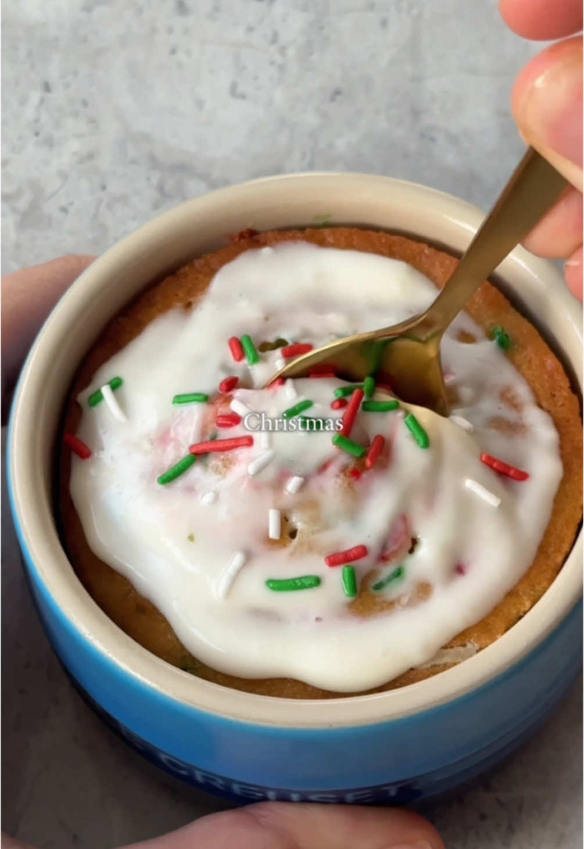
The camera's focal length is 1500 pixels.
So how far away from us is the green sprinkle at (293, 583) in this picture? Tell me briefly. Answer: Its depth is about 20.9 cm.
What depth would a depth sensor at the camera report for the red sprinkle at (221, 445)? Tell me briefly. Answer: Its depth is about 21.7 cm.
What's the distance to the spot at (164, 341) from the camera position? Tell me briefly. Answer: I'd estimate 23.7 cm.
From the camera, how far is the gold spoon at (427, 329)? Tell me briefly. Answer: Roughly 22.4 cm from the viewpoint.
